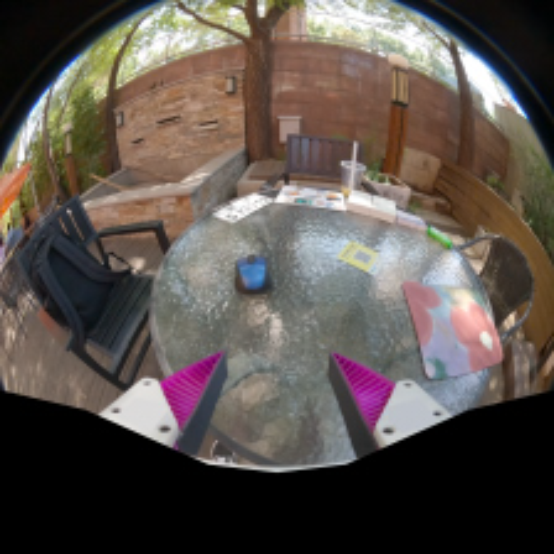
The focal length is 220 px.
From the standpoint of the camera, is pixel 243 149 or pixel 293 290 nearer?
pixel 293 290

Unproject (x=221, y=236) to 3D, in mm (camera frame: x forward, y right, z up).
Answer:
(487, -130, 93)

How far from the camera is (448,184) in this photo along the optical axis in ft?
7.737

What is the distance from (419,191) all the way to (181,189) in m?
3.385

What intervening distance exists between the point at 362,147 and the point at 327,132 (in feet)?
7.233

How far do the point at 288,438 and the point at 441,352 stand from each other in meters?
0.270

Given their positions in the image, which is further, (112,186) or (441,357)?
(112,186)

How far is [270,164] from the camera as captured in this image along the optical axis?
2.619 meters

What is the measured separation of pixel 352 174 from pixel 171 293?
61.9 cm

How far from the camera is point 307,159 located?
116.4cm

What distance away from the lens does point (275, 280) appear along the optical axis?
1.257 feet

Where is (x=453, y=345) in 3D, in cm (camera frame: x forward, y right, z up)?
(26.3, 30.7, -12.0)

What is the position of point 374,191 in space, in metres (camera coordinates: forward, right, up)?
(1.006, 0.517, 0.450)

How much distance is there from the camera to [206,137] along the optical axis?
2696 mm

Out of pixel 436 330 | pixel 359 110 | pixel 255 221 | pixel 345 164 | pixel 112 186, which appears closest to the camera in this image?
pixel 436 330

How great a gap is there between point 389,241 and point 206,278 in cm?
42.8

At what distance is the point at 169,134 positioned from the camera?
8.640 ft

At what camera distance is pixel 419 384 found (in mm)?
229

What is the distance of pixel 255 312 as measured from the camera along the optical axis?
330 millimetres

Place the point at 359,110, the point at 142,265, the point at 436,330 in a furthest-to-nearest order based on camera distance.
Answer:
the point at 359,110, the point at 142,265, the point at 436,330

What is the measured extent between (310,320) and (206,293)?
7.08 inches

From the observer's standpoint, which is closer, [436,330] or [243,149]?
[436,330]

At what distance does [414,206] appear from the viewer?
2482 millimetres
